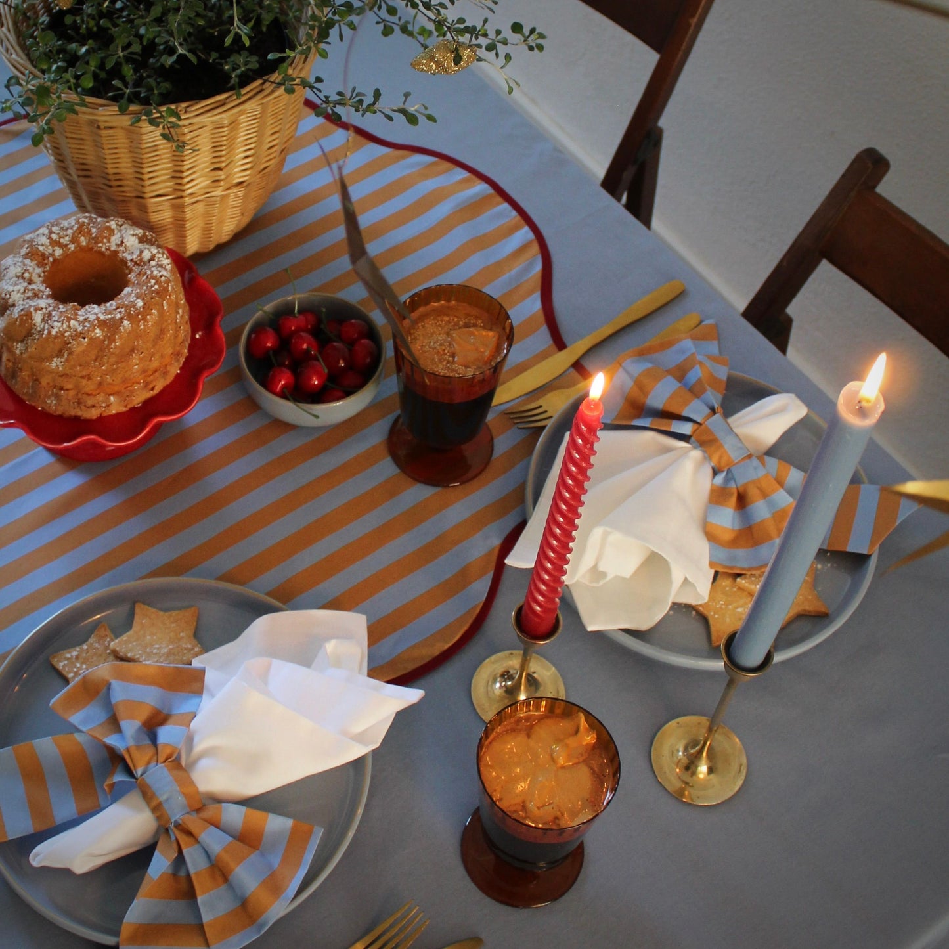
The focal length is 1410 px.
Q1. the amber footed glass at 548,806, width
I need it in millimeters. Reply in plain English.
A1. To fit around the amber footed glass at 548,806, the fingers should spread 80 mm.

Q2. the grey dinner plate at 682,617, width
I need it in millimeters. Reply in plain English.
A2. To fit around the grey dinner plate at 682,617, the fingers should spread 276 mm.

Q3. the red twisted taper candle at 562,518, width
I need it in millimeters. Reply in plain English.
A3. To fit around the red twisted taper candle at 562,518, the fingers should spread 18 mm.

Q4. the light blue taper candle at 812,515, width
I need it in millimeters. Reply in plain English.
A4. To fit around the light blue taper candle at 812,515, the fingers should spread 21 mm.

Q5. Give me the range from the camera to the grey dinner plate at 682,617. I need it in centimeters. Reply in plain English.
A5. The distance between the lens and the grey dinner plate at 682,617 is 108.9 cm.

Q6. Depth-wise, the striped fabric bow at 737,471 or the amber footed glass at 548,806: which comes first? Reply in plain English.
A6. Of the striped fabric bow at 737,471 and the amber footed glass at 548,806, the shallower in depth is the amber footed glass.

